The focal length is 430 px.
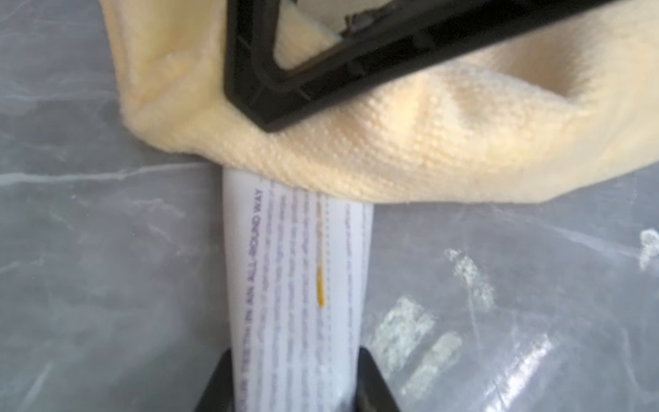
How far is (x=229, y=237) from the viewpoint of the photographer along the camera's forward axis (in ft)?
0.340

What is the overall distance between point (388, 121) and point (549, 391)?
0.079 meters

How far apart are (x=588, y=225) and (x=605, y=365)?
0.036 meters

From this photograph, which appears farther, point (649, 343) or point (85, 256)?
point (649, 343)

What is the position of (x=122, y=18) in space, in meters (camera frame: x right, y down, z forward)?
(-0.055, -0.046, 0.103)

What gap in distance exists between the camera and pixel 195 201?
0.112 m

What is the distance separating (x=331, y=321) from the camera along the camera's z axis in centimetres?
9.6

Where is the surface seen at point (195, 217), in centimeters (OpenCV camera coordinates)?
(-3.5, 0.2, 11.1)

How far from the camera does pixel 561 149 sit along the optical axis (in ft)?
0.346

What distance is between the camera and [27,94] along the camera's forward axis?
109 mm

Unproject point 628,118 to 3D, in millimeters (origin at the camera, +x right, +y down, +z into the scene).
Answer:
(78, -22, 116)

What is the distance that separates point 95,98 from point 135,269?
0.047 m

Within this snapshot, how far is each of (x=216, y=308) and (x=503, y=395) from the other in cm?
7.4

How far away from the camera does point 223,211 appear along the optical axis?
106 millimetres

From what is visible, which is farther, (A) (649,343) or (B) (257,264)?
(A) (649,343)

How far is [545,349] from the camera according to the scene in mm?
125

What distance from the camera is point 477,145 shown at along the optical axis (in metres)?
0.098

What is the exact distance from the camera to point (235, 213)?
103 millimetres

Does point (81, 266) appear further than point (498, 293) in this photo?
No

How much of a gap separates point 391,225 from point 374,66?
0.054 metres
